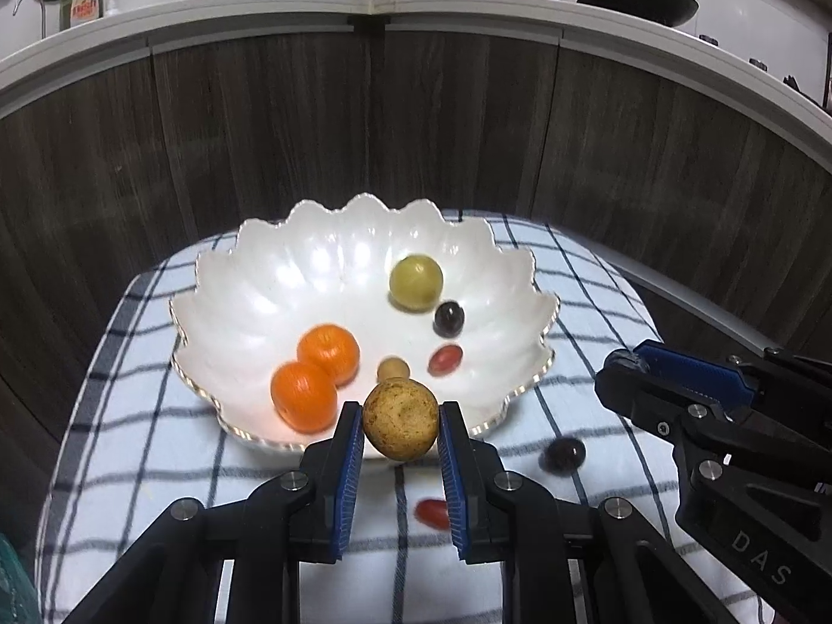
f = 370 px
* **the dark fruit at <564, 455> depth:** 20.6cm.
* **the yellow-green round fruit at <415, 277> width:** 4.5cm.
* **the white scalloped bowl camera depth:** 34.2cm.
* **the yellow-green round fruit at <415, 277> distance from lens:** 30.3cm.
